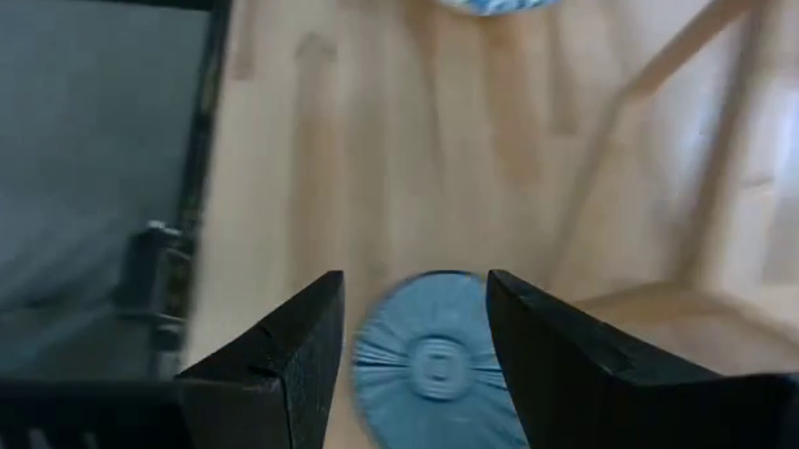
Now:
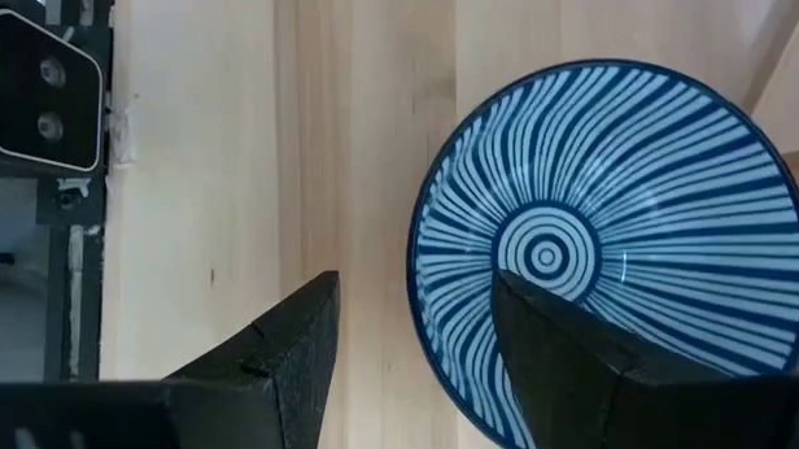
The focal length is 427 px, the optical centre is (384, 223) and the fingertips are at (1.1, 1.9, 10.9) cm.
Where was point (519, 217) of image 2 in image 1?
[421, 343]
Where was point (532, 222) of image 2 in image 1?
[428, 347]
